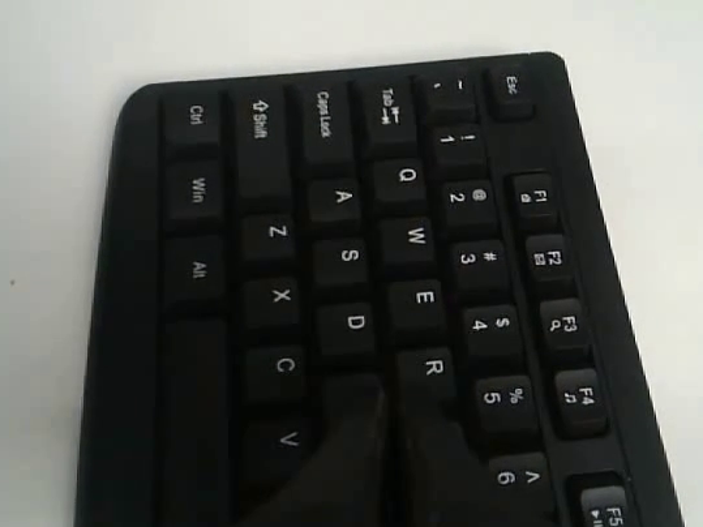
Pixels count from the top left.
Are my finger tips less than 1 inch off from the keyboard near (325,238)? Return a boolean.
False
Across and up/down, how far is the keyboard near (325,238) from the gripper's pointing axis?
Left: 0.7 inches; up: 1.0 inches
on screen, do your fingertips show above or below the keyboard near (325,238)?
Below
